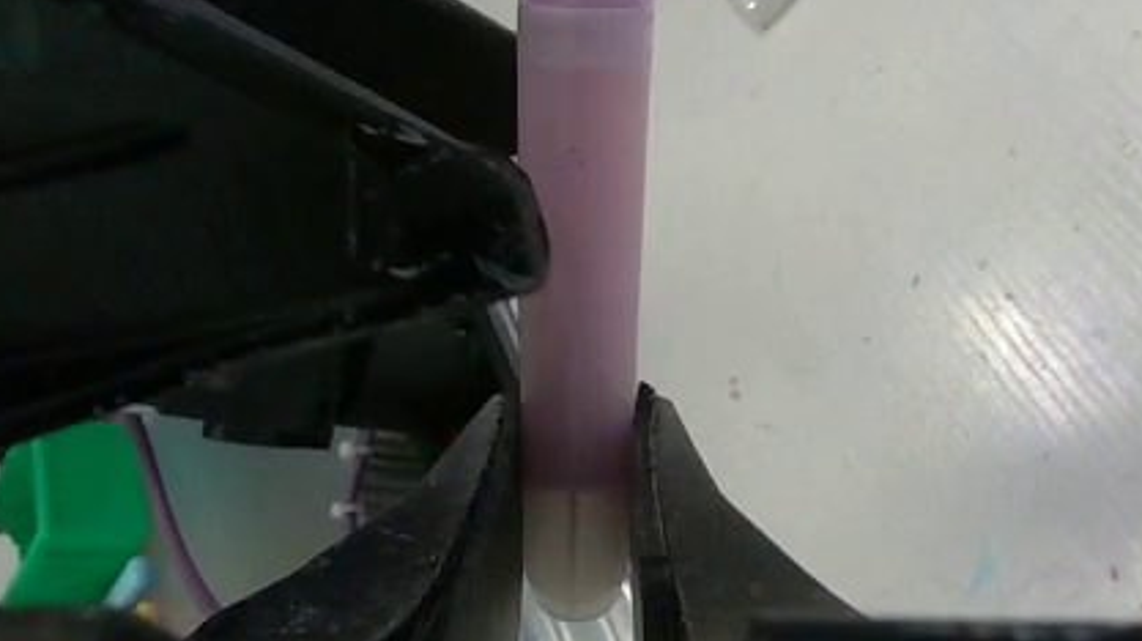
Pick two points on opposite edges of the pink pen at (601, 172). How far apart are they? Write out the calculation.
Actual span ≈ 1.3 cm
Opposite edges: (527, 172), (644, 172)
Apparent span = 644 - 527 = 117 px
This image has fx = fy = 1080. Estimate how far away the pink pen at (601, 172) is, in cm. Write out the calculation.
Distance = focal length × actual span / apparent span = 1080 × 1.3 / 117 = 12.0 cm
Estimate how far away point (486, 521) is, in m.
0.102
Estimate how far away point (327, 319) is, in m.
0.106
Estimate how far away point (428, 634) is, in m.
0.074
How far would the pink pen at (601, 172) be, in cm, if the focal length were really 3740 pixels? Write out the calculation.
Distance = focal length × actual span / apparent span = 3740 × 1.3 / 117 = 41.6 cm
